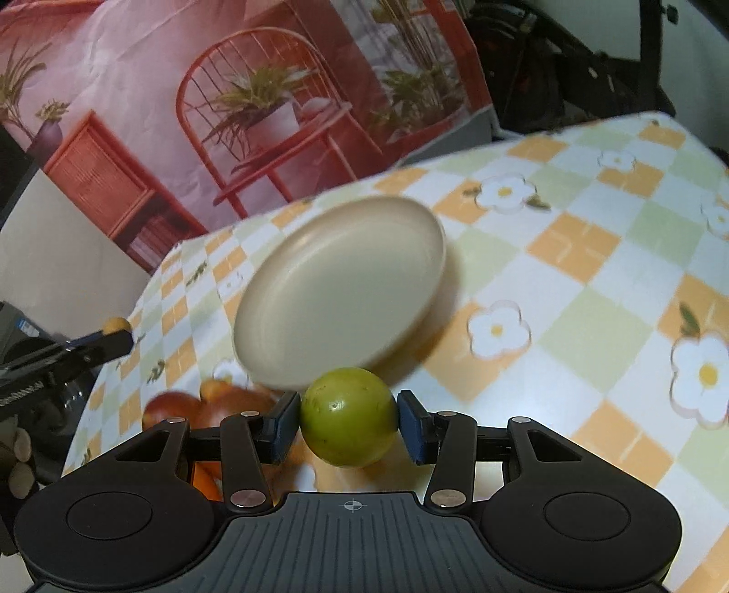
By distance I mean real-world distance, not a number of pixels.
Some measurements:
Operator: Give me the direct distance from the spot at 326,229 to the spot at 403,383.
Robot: Approx. 185 millimeters
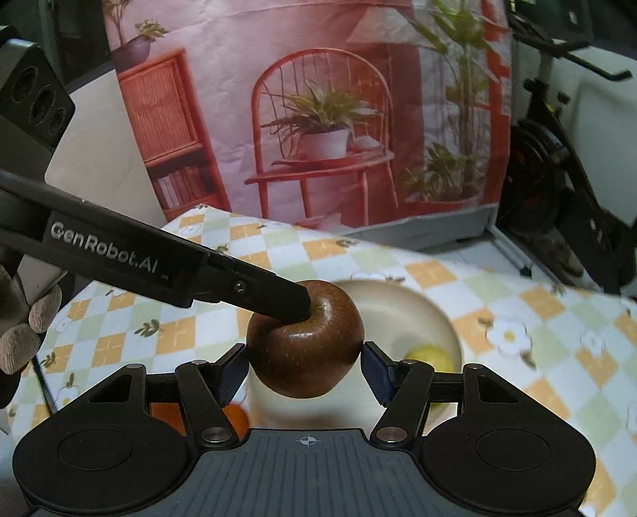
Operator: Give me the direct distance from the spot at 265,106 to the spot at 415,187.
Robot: Approx. 555 millimeters
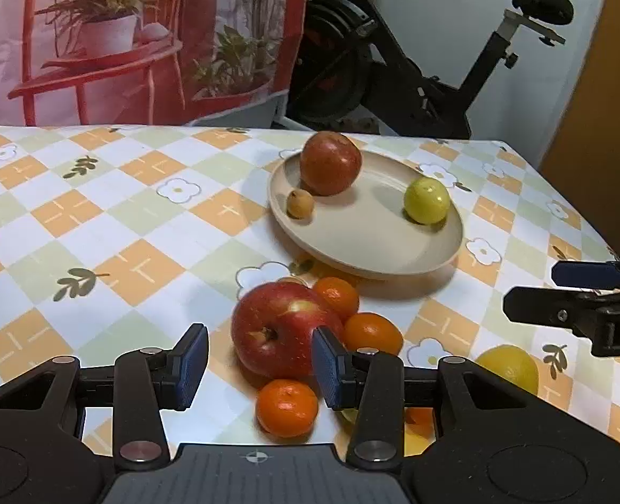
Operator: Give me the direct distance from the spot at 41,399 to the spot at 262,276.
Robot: Approx. 246 millimeters
